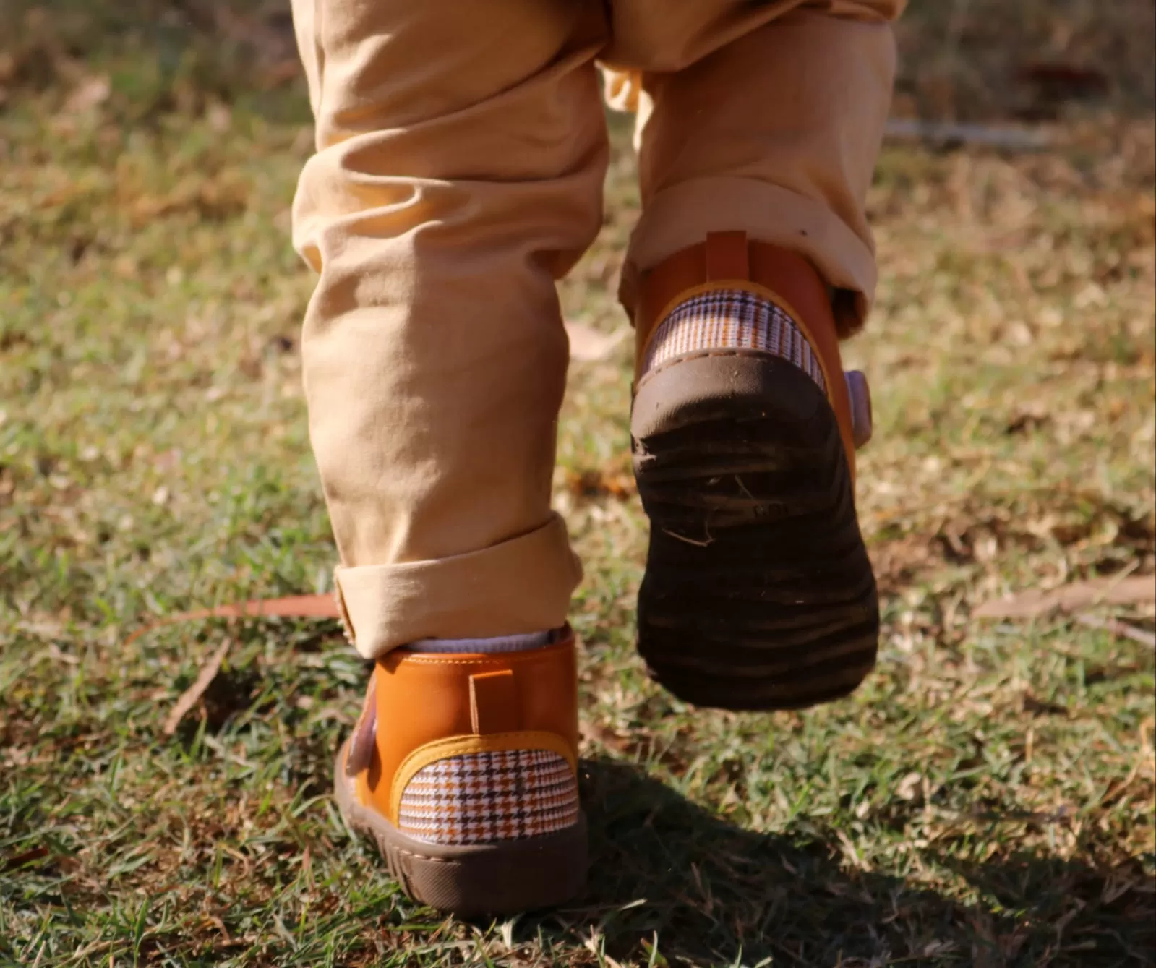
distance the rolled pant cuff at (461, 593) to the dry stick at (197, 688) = 162mm
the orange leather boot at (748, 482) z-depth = 599mm
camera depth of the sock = 620mm
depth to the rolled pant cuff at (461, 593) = 608mm
